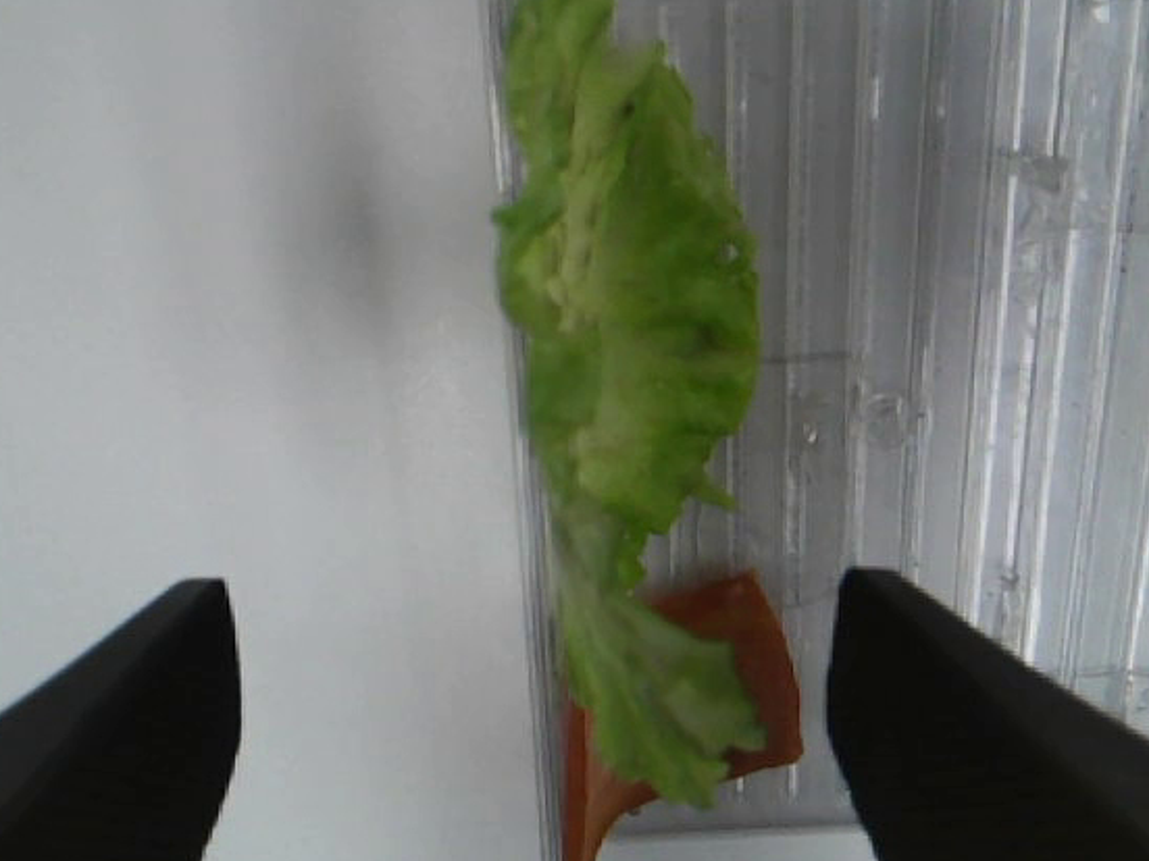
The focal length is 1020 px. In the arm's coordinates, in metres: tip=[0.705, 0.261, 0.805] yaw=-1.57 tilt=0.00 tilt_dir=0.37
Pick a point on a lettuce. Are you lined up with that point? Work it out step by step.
Lettuce: pixel (629, 340)
Where the gripper would land: (525, 404)
Error right in the image ≈ 0.017 m
Error up in the image ≈ 0.017 m
Image right, in the arm's axes = (cos(yaw), sin(yaw)) = (cos(-1.57), sin(-1.57)) = (0.001, -1.000)
Image up, in the arm's axes = (-sin(yaw), cos(yaw)) = (1.000, 0.001)
Move = error right × image right + error up × image up = 0.017 × (0.001, -1.000) + 0.017 × (1.000, 0.001) = (0.017, -0.017) m
Goal = tip + move = (0.705, 0.261) + (0.017, -0.017) = (0.722, 0.244) m
Length of the move = √(0.017² + (-0.017)²) = 0.024 m
Lined up (within 0.02 m)? 0.024 ≥ 0.02, so no
